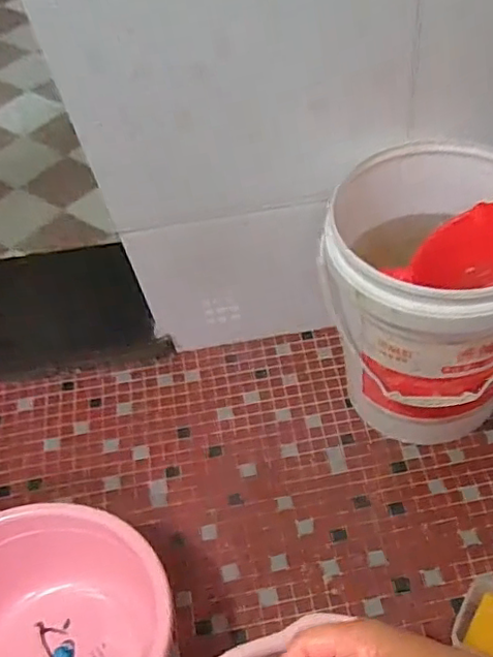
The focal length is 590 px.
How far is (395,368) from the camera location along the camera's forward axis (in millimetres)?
824

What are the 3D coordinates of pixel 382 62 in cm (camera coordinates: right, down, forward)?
(18.2, -32.0, 84.2)

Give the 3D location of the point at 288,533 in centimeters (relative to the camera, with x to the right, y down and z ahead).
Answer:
(6.3, 31.7, 86.5)

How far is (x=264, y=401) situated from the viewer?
1053 mm

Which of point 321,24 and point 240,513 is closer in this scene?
point 321,24

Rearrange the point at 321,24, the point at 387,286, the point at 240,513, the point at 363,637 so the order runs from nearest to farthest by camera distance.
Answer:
the point at 363,637 < the point at 387,286 < the point at 321,24 < the point at 240,513

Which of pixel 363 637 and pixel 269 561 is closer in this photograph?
pixel 363 637

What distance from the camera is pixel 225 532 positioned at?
900 mm

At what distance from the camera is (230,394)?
107.5 centimetres

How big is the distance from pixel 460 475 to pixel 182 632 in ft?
1.607

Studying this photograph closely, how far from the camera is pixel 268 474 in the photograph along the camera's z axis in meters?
0.942

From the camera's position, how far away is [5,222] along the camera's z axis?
1.390 m

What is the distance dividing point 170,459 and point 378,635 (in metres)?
0.725

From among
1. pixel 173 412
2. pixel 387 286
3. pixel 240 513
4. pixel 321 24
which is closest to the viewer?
pixel 387 286

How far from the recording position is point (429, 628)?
72.0 centimetres

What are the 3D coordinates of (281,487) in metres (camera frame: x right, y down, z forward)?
(0.056, 0.258, 0.924)

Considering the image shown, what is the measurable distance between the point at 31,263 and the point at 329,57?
28.29 inches

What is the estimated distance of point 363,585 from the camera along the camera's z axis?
2.589 feet

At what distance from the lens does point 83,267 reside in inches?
51.38

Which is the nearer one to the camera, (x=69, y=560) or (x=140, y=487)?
(x=69, y=560)

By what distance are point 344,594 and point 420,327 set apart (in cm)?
39.3

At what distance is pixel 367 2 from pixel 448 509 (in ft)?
2.178

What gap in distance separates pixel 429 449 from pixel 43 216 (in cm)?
92.1
